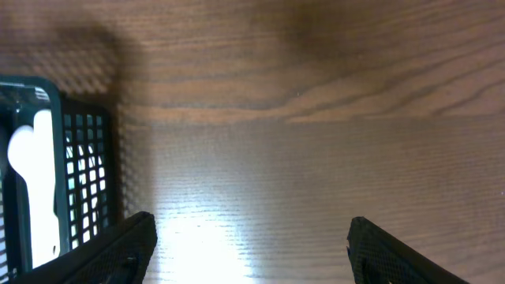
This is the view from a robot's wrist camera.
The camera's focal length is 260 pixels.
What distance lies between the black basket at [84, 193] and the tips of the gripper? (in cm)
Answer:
18 cm
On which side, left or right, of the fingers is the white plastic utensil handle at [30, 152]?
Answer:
left
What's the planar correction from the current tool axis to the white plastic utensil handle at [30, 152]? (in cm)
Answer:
22 cm to the left, 4 cm down
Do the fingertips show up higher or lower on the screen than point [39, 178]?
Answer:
lower
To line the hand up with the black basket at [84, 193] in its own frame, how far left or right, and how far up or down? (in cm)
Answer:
14 cm to the left, 6 cm down
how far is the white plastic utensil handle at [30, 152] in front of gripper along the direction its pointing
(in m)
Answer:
0.15 m
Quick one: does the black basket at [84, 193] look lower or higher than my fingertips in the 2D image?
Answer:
higher
